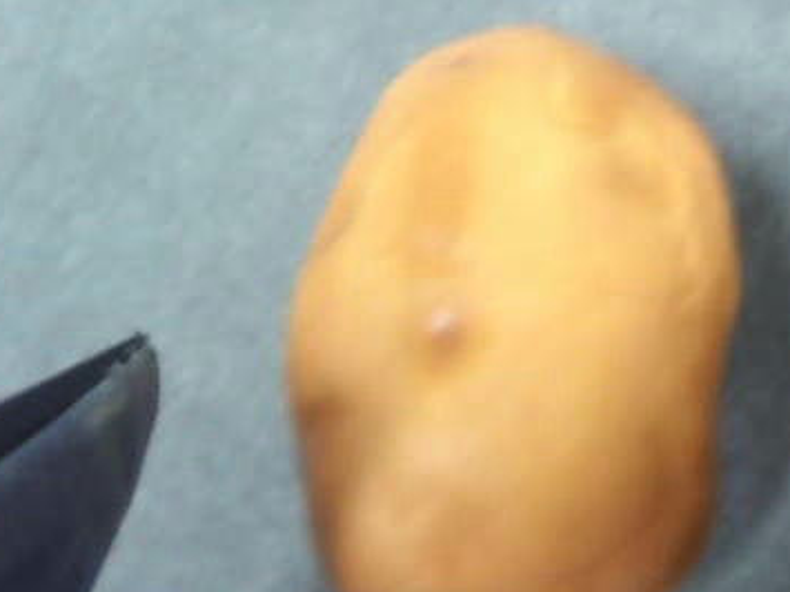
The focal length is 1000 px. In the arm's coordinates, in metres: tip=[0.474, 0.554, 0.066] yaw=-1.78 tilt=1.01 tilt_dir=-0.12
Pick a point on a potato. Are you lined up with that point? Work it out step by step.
Potato: pixel (515, 339)
Going straight down, the gripper lands at: (519, 361)
Offset right in the picture ≈ 0.001 m
Offset up in the picture ≈ -0.003 m
Picture right, in the arm's axes = (cos(yaw), sin(yaw)) = (cos(-1.78), sin(-1.78)) = (-0.208, -0.978)
Picture up, in the arm's axes = (-sin(yaw), cos(yaw)) = (0.978, -0.208)
Move = offset right * picture right + offset up * picture up = 0.001 * (-0.208, -0.978) + (-0.003) * (0.978, -0.208) = (-0.003, 0.000) m
Goal = tip + move = (0.474, 0.554) + (-0.003, 0.000) = (0.471, 0.554) m
Distance to move = sqrt((-0.003)^2 + 0.000^2) = 0.003 m
Lined up (within 0.02 m)? 0.003 < 0.02, so yes
